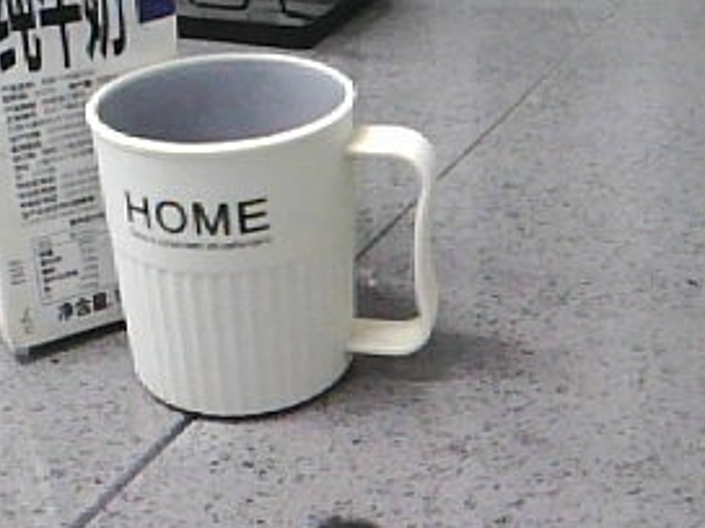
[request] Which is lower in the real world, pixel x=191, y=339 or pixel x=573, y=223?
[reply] pixel x=573, y=223
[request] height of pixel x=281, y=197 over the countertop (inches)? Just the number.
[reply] 3.1
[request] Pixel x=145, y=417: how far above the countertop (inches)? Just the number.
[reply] 0.0
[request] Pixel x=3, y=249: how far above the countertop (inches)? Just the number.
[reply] 1.8
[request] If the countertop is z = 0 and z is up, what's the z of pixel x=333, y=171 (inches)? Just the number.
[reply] 3.2
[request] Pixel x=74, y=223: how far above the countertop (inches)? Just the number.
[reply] 1.9
